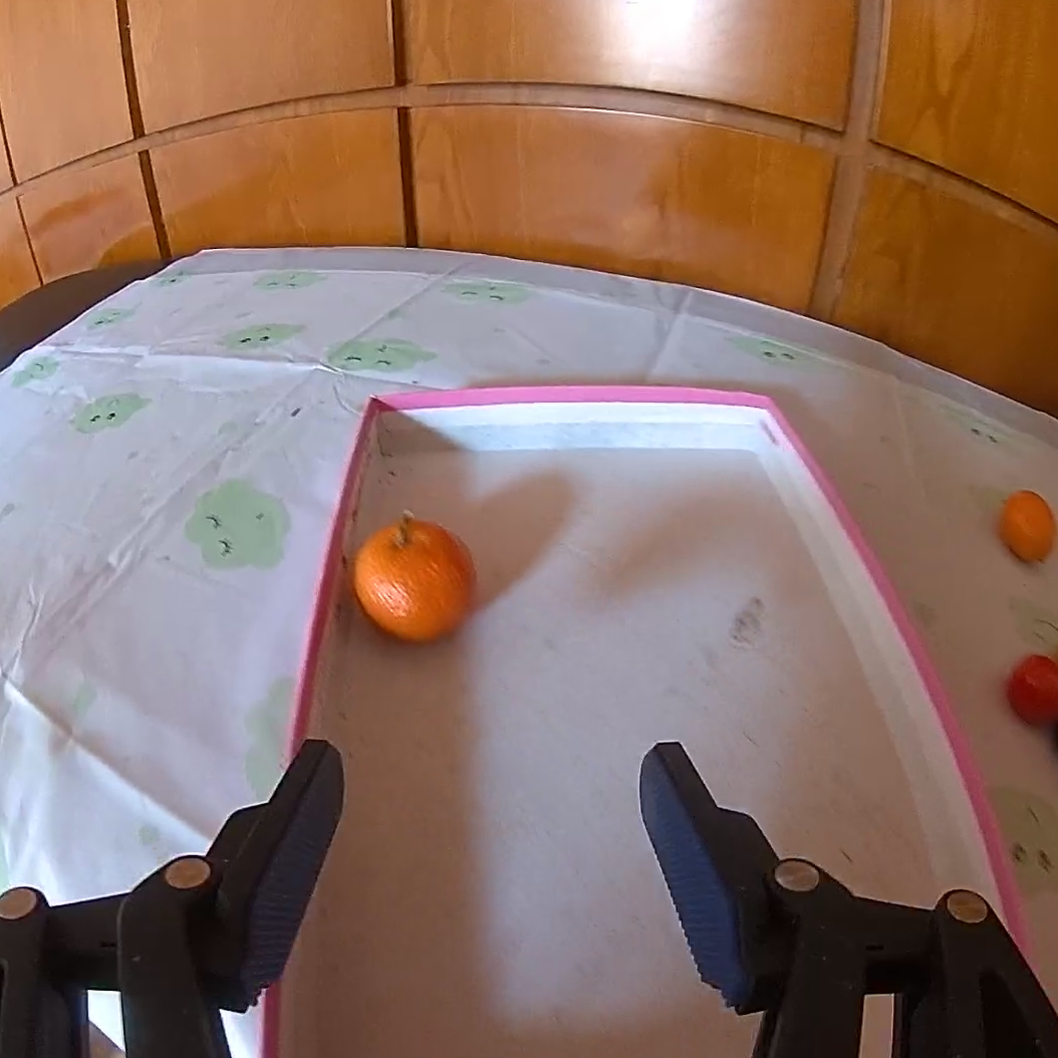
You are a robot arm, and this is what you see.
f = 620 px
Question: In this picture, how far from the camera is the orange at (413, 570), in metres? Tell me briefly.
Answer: The orange at (413, 570) appears at a camera distance of 0.185m.

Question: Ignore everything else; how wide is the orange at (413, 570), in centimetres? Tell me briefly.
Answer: The width across the orange at (413, 570) works out to 3.9cm.

